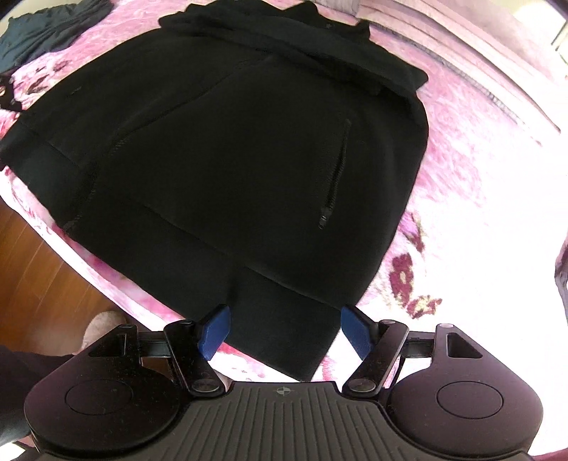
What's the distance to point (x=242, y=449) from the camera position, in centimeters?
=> It's roughly 3.5 centimeters from the lens.
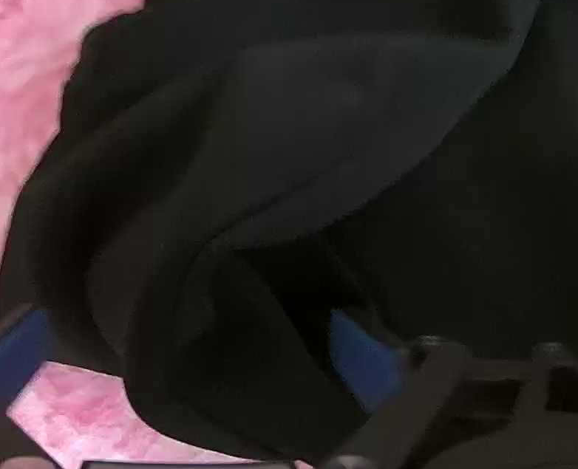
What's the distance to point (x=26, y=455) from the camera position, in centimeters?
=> It's roughly 6.3 centimeters from the lens.
